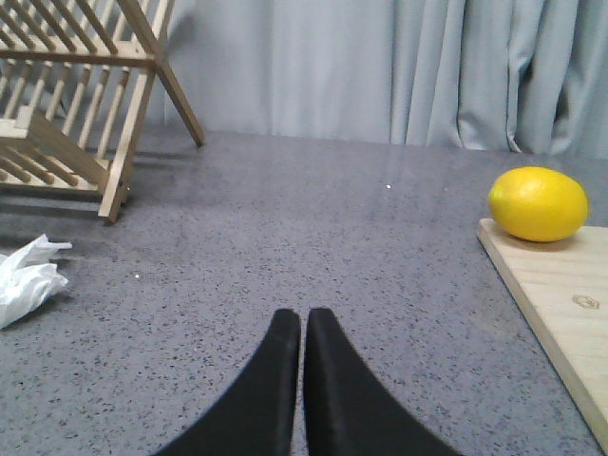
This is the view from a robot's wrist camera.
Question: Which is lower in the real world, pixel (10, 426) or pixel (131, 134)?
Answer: Pixel (10, 426)

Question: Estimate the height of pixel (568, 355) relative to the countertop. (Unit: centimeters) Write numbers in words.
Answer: Two centimetres

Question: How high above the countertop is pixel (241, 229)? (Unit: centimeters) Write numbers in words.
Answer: Zero centimetres

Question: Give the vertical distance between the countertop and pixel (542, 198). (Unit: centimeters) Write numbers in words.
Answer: Seven centimetres

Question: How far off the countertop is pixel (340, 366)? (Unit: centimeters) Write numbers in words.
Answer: Fifteen centimetres

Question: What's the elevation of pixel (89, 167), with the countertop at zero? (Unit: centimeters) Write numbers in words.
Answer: Six centimetres

